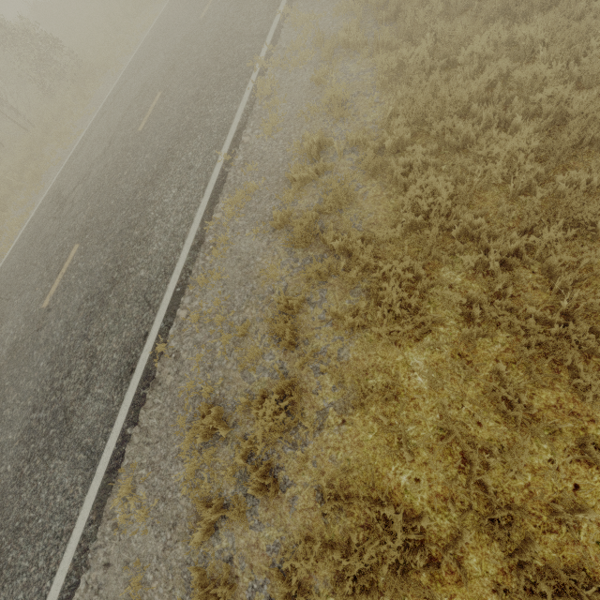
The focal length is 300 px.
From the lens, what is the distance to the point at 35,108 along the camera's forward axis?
1531cm

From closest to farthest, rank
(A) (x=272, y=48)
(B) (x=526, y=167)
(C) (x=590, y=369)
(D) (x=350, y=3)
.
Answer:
(C) (x=590, y=369) < (B) (x=526, y=167) < (D) (x=350, y=3) < (A) (x=272, y=48)

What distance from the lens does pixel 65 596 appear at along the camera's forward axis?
430 cm

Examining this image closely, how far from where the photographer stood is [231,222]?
21.1 feet

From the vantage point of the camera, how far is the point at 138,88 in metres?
10.6

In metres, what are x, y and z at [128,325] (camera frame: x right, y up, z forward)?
(-3.40, -0.51, 5.96)

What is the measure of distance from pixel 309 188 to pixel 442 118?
2689 mm

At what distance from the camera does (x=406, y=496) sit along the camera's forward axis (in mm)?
3613

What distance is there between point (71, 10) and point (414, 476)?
33.3 m

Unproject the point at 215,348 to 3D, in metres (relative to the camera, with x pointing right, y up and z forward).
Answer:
(-1.48, -0.84, 5.25)

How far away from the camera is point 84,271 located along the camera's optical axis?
23.5 feet

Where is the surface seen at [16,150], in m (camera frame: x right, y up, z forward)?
(-11.59, 6.11, 12.27)

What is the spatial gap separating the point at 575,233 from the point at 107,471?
7.85 m

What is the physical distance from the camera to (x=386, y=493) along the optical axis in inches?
145

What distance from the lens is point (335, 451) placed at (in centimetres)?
399

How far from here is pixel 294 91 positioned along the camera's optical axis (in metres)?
7.58

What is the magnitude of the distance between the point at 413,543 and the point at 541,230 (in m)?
4.30

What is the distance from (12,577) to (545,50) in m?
12.0

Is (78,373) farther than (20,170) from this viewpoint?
No

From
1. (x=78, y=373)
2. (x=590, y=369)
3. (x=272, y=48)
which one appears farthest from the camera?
(x=272, y=48)

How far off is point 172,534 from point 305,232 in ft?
16.1

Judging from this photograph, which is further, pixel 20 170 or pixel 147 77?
pixel 20 170
